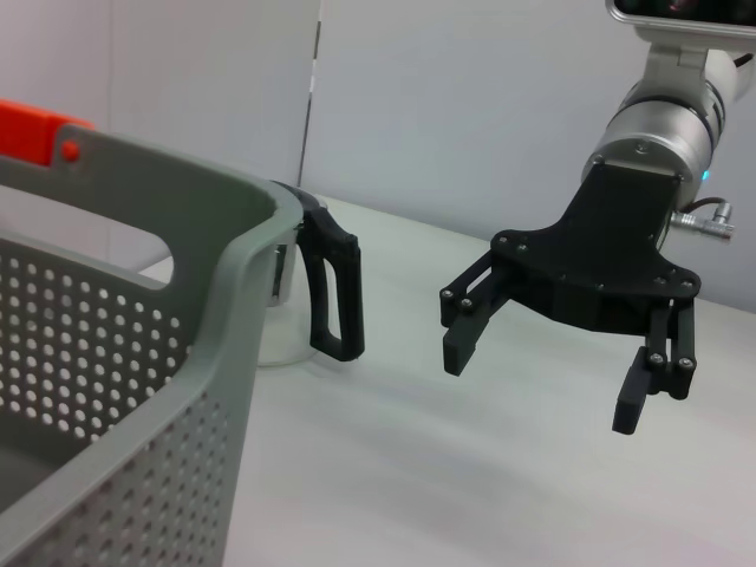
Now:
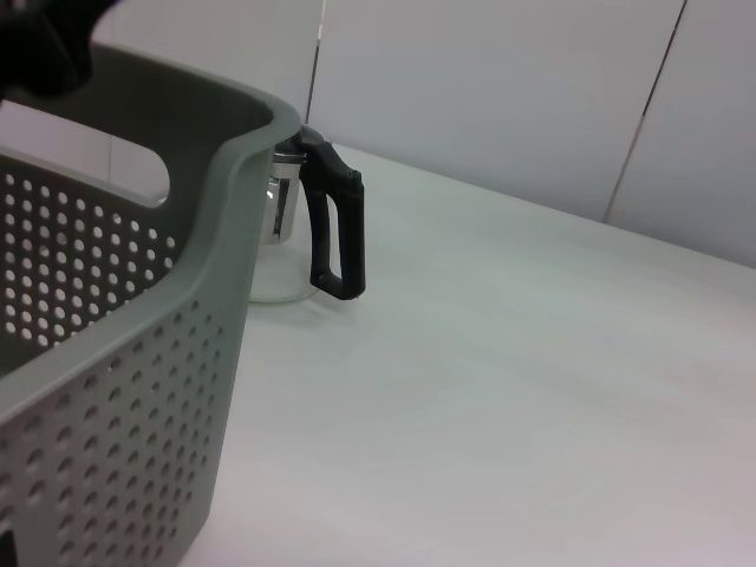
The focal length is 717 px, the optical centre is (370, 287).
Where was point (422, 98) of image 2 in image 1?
[412, 152]
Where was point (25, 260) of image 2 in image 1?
[29, 341]
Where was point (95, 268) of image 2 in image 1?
[99, 348]
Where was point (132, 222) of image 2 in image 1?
[137, 304]
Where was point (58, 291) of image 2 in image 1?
[62, 370]
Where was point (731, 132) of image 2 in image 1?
[716, 179]
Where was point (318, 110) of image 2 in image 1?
[311, 161]
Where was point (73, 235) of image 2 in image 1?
[78, 316]
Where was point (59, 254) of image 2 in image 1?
[64, 335]
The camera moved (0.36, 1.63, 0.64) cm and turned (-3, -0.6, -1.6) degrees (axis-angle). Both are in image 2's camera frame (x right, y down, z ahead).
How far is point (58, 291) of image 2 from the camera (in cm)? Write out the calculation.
Match in image 1: (62, 370)
Lens distortion: small
Without the rotation = (62, 370) rotated by (3, 0.6, 1.6) degrees = (71, 323)
Disparity in y = 323 − 291 = 32 px
Pixels from centre = 323 − 287 = 36 px
Depth = (focal length × move down − pixels from centre × move ahead) ÷ disparity = (717 × 1.63 − 36 × 0.64) ÷ 32 = (1168.71 − 23.04) ÷ 32 = 1145.67 ÷ 32 = 35.8 cm
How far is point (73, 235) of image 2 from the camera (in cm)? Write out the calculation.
Match in image 1: (78, 316)
Lens distortion: small
Without the rotation = (78, 316) rotated by (3, 0.6, 1.6) degrees = (87, 270)
Disparity in y = 270 − 235 = 35 px
Pixels from centre = 270 − 287 = -17 px
Depth = (focal length × move down − pixels from centre × move ahead) ÷ disparity = (717 × 1.63 − (-17) × 0.64) ÷ 35 = (1168.71 − (-10.88)) ÷ 35 = 1179.59 ÷ 35 = 33.7 cm
